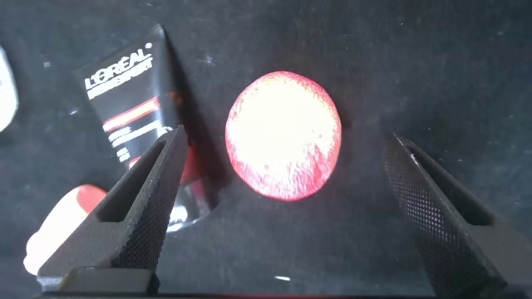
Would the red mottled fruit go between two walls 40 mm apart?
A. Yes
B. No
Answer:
B. No
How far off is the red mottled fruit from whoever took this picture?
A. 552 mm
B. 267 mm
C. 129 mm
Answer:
C. 129 mm
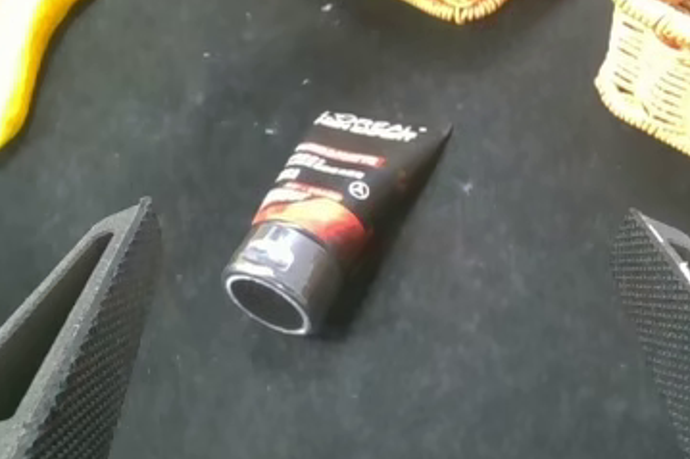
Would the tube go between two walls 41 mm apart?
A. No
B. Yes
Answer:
A. No
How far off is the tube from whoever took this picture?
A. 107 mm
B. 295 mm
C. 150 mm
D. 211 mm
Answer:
B. 295 mm
